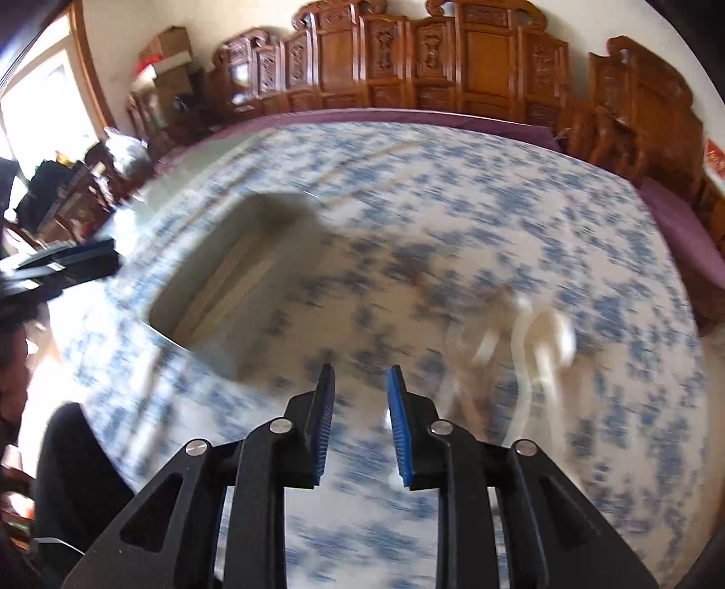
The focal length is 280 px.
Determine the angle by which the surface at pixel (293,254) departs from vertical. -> 0 degrees
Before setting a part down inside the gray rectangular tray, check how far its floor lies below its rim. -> 5.3cm
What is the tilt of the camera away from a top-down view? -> 39 degrees
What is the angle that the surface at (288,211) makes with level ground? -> 83 degrees
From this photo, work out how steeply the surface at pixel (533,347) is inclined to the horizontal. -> 23 degrees
